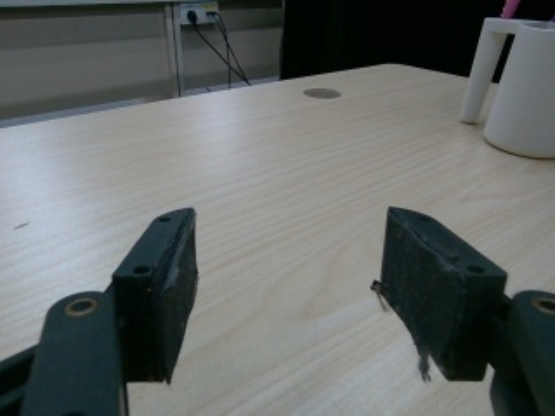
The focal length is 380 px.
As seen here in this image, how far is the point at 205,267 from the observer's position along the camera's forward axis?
7.61 inches

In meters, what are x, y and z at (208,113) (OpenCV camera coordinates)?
(-0.074, -0.102, 0.404)

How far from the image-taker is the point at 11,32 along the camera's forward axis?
3.793 feet

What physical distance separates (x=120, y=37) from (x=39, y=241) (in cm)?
141.0

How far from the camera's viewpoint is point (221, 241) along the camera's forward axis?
212 millimetres

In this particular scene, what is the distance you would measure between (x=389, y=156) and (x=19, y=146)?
315mm

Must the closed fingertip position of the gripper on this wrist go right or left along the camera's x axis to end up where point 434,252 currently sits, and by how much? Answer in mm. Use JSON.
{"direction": "right", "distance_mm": 29}

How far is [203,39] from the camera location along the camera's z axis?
5.130 ft

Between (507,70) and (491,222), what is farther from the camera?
(507,70)

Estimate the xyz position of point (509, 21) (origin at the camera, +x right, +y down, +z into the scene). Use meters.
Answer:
(0.204, -0.165, 0.340)

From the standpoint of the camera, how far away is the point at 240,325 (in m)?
0.16

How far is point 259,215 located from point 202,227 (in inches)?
1.45

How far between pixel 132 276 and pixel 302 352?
0.342ft

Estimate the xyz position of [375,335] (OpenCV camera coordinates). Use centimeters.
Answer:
(4.2, 5.4, 16.2)

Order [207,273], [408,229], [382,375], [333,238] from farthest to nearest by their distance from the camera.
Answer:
[333,238], [207,273], [382,375], [408,229]

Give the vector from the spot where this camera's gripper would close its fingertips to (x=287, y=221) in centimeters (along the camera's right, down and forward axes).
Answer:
(0.1, 0.0, 11.9)

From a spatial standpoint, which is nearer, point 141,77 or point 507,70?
point 507,70

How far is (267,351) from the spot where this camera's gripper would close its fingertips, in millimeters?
64

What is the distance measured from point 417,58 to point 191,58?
2.956 ft

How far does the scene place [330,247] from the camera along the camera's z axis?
0.21 metres

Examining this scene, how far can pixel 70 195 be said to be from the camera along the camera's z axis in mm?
248

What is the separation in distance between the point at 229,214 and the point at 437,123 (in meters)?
0.27

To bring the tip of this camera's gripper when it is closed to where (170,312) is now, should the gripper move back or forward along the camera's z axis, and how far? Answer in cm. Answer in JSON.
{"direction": "back", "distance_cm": 4.0}

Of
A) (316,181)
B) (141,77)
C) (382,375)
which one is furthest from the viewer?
(141,77)

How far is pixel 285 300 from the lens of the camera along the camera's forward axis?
0.18 metres

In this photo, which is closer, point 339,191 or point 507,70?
point 339,191

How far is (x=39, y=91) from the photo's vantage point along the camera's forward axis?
127.5 centimetres
